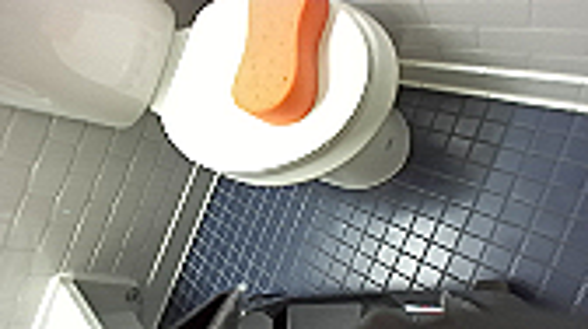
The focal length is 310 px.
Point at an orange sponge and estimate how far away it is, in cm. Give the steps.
Position in the image: (281, 54)
Edge pixels: (243, 55), (316, 65)
Span in pixels = sqrt((316 - 243)**2 + (65 - 55)**2) = 74 px
Physical span ~ 11.1 cm
Depth = focal length * physical span / span in pixels = 310 * 11.1 / 74 = 46.5 cm
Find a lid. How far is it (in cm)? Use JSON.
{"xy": [229, 124], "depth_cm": 55.7}
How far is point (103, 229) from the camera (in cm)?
97.3
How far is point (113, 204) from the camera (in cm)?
97.4
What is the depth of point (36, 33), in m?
0.576
